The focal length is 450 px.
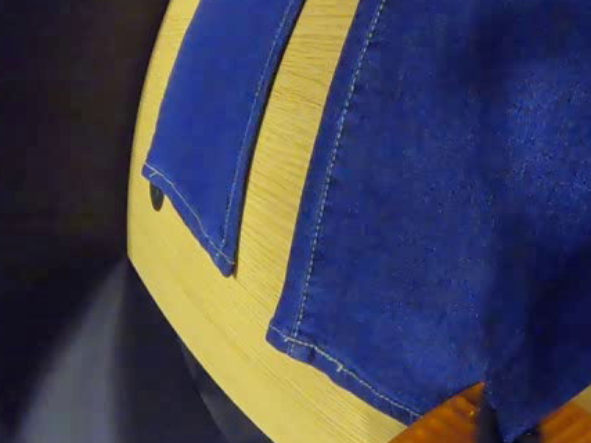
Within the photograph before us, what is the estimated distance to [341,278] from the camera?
190mm

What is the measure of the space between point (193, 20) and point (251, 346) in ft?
0.999

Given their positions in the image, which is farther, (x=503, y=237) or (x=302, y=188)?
(x=302, y=188)

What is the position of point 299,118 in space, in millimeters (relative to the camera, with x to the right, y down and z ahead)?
(0, -60, 229)

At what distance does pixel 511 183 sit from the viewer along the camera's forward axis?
0.395 ft

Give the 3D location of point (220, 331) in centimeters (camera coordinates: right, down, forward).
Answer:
(-6.7, 9.7, 35.2)

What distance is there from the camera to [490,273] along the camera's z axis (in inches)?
5.08

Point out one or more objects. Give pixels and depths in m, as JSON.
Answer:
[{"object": "jeans", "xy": [540, 97], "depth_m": 0.110}]

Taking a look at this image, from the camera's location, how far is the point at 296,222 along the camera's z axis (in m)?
0.215

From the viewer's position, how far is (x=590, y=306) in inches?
4.03

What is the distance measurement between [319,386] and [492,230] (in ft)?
0.544

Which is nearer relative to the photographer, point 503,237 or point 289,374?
point 503,237

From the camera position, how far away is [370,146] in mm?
172

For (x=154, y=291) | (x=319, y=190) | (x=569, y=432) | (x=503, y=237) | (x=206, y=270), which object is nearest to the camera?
(x=569, y=432)

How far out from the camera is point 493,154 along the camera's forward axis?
0.125 meters

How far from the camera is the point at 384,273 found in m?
0.169

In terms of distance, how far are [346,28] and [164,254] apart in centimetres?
32.8

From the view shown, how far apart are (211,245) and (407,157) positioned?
195 mm
